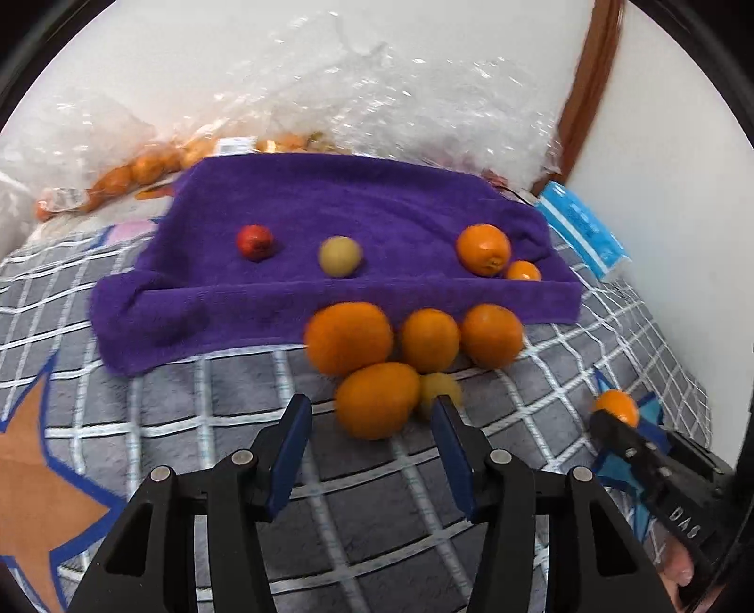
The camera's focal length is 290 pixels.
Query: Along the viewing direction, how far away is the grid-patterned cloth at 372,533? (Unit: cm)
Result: The camera is 9.6 centimeters from the grid-patterned cloth at 372,533.
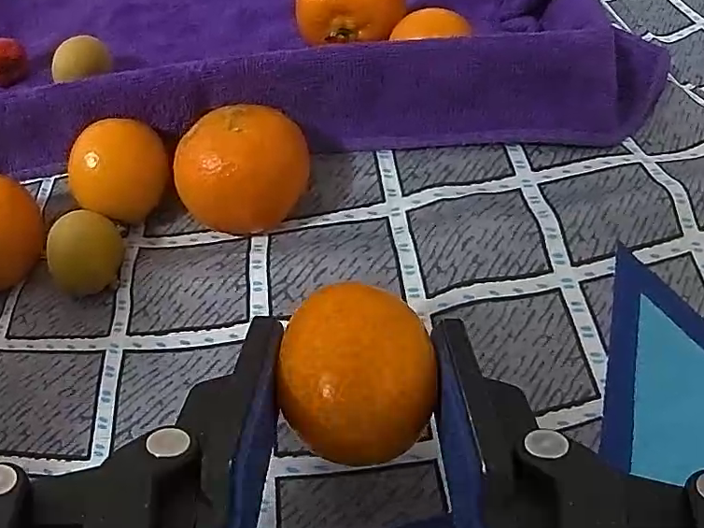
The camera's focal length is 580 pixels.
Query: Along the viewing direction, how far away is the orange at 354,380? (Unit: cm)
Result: The camera is 9.5 centimeters from the orange at 354,380.
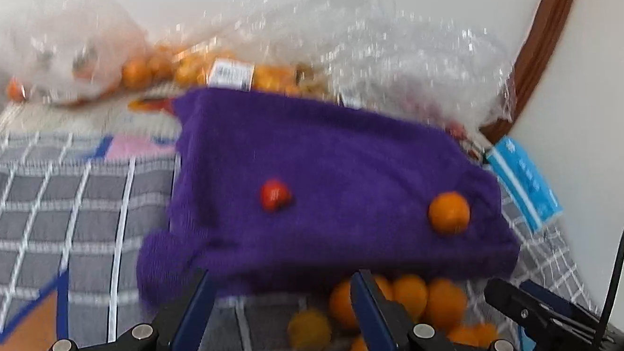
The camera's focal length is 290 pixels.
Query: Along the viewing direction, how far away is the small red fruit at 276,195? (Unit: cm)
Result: The camera is 21.4 centimeters from the small red fruit at 276,195.
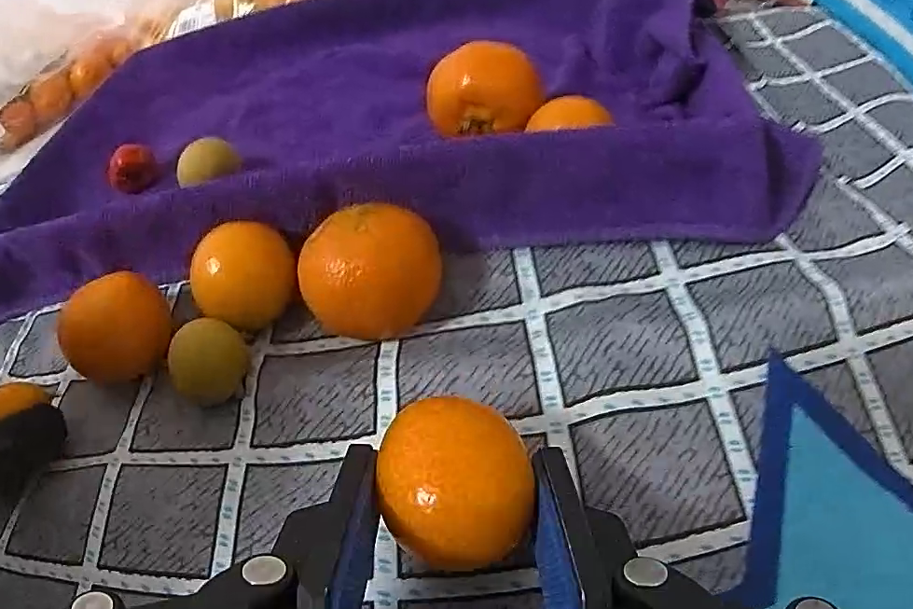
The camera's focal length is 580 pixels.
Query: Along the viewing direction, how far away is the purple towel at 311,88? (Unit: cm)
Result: The camera is 28.4 centimeters from the purple towel at 311,88.
